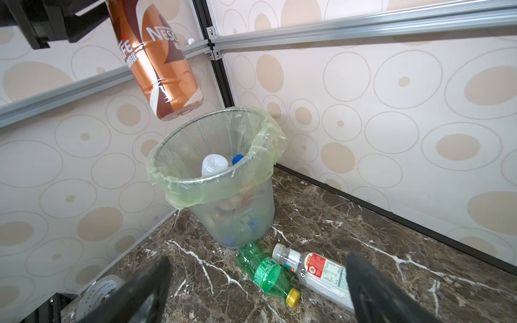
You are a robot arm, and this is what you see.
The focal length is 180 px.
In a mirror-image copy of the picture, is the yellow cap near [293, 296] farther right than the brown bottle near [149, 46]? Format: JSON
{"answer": "no"}

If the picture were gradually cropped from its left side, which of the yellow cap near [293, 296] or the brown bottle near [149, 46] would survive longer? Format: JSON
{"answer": "the yellow cap"}

